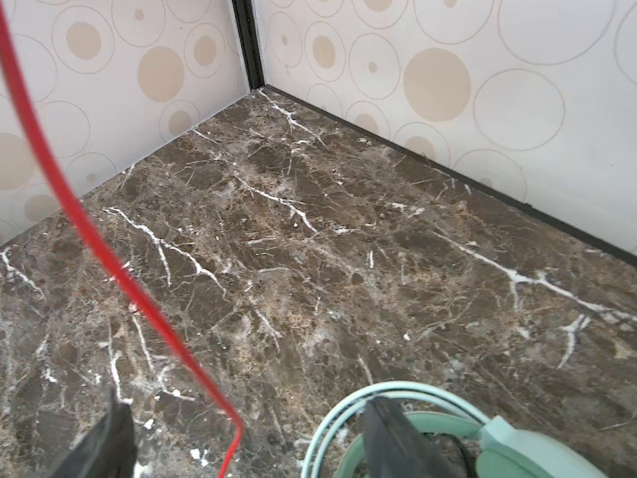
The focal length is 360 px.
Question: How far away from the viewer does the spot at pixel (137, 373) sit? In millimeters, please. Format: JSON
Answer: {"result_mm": 407}

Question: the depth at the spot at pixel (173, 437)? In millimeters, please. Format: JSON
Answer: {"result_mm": 368}

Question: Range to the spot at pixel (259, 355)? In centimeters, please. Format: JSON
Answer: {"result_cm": 41.9}

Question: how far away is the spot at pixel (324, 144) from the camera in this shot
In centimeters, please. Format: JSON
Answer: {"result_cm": 64.8}

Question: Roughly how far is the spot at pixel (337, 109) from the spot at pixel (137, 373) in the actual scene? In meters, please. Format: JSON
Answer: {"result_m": 0.568}

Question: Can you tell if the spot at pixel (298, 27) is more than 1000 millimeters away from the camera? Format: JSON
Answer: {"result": false}

